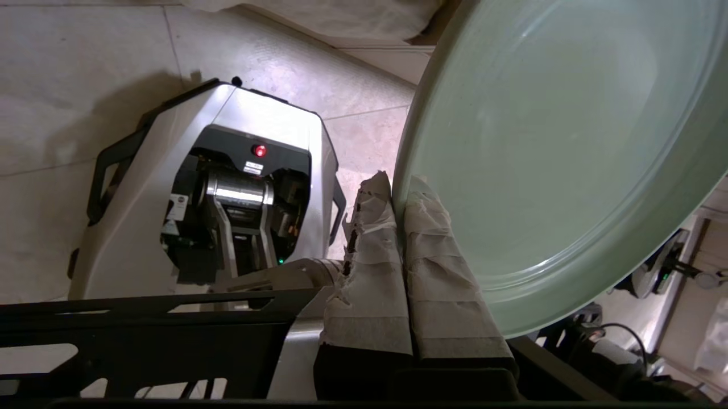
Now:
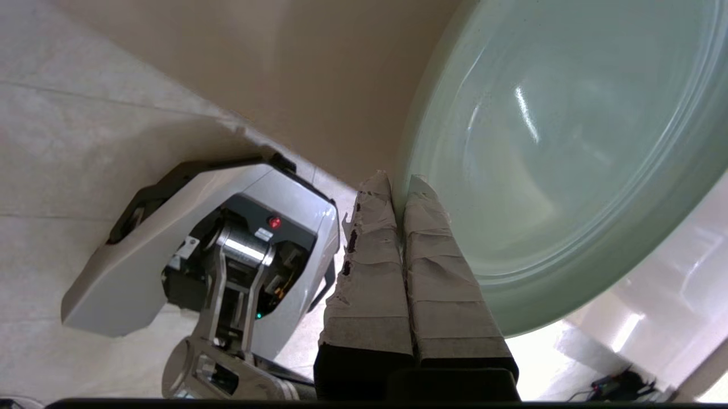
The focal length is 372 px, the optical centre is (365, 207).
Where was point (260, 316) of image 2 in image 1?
[282, 261]
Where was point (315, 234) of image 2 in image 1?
[307, 153]
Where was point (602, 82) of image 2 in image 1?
out of view
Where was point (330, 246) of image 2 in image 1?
[327, 164]
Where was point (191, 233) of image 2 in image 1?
[174, 188]
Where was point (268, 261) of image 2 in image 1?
[269, 200]
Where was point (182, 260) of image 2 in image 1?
[178, 223]
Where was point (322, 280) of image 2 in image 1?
[332, 205]
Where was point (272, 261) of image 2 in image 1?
[274, 199]
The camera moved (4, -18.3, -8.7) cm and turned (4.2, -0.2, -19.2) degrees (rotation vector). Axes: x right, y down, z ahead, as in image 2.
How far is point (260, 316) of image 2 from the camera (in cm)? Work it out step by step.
In image 1: (282, 261)
Lens distortion: small
Without the rotation = (282, 261) rotated by (-4.2, 0.2, 19.2) degrees = (265, 258)
Parallax in y = 258 - 316 = -58 px
Pixels from centre = 258 - 207 = 51 px
Depth = (focal length * move down - pixels from centre * move ahead) / parallax = (372 * (-18.3) - 51 * (-8.7)) / (-58) = (-6807.6 - (-443.7)) / (-58) = -6363.9 / (-58) = 109.7 cm
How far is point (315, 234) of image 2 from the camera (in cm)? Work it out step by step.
In image 1: (307, 153)
Lens distortion: small
Without the rotation = (307, 153) rotated by (-4.2, 0.2, 19.2) degrees = (325, 164)
Parallax in y = 164 - 234 = -70 px
Pixels from centre = 164 - 207 = -43 px
Depth = (focal length * move down - pixels from centre * move ahead) / parallax = (372 * (-18.3) - (-43) * (-8.7)) / (-70) = (-6807.6 - 374.1) / (-70) = -7181.7 / (-70) = 102.6 cm
